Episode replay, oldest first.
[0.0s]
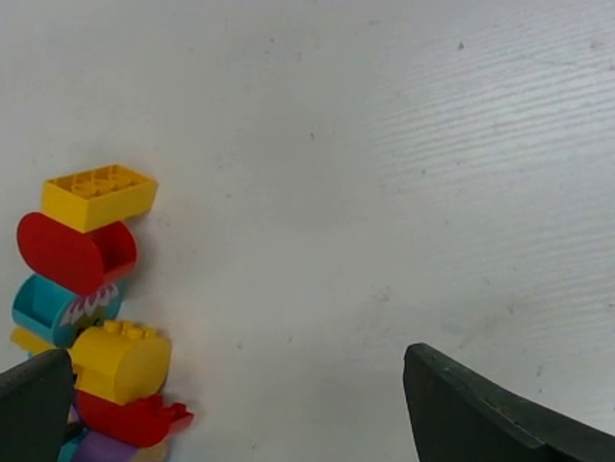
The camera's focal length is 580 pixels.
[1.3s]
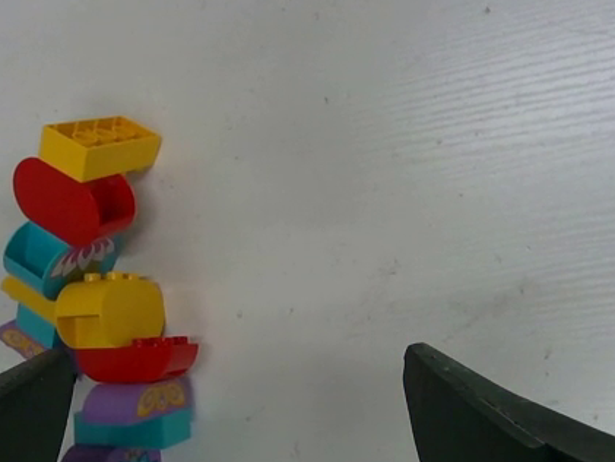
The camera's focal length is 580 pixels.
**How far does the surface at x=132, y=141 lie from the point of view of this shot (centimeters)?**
31.9 cm.

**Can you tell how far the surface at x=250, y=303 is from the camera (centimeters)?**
33.5 cm.

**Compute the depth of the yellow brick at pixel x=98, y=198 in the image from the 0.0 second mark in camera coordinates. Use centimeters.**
30.4 cm.

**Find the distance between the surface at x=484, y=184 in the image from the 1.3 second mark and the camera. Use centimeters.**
29.7 cm.

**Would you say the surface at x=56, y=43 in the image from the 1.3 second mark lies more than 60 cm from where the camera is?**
No.

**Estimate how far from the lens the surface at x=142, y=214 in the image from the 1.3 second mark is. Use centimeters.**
35.4 cm.

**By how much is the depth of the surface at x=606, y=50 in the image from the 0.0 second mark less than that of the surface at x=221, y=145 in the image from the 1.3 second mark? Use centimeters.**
4.6 cm.

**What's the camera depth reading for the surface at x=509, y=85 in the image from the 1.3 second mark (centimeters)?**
29.3 cm.

